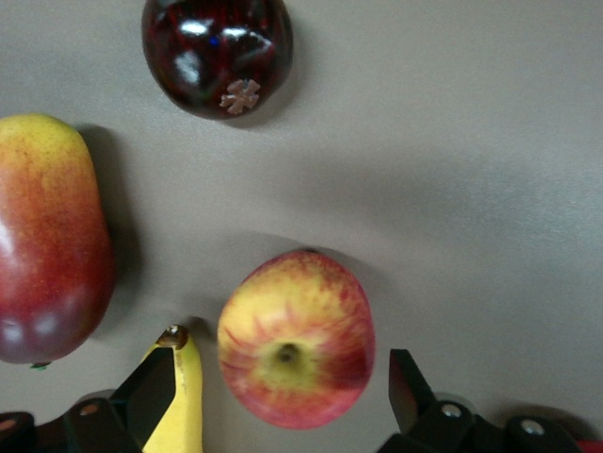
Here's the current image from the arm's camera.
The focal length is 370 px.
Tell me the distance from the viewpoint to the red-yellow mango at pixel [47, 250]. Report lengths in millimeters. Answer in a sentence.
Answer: The red-yellow mango at pixel [47, 250] lies at roughly 156 millimeters from the camera.
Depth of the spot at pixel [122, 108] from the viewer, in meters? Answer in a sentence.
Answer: From where the picture was taken, the spot at pixel [122, 108] is about 0.187 meters away.
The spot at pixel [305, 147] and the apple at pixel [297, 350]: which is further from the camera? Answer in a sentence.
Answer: Of the spot at pixel [305, 147] and the apple at pixel [297, 350], the one farther from the camera is the spot at pixel [305, 147].
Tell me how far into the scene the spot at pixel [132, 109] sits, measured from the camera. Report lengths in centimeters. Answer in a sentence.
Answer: Looking through the camera, the spot at pixel [132, 109] is about 18.7 centimeters away.
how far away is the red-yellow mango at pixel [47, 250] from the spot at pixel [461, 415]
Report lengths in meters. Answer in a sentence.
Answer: Going straight from the spot at pixel [461, 415] to the red-yellow mango at pixel [47, 250] covers 0.170 meters.
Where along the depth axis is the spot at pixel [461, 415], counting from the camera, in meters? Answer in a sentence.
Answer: The spot at pixel [461, 415] sits 0.102 meters from the camera.
